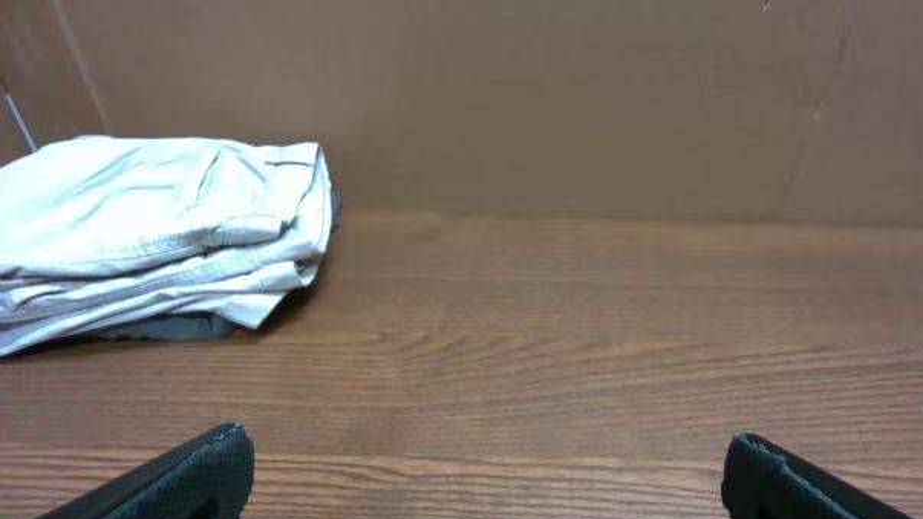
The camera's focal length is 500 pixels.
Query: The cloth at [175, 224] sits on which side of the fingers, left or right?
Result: Left
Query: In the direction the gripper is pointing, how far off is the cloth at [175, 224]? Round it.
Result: ~12in
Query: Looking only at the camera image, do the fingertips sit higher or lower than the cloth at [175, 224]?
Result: Lower
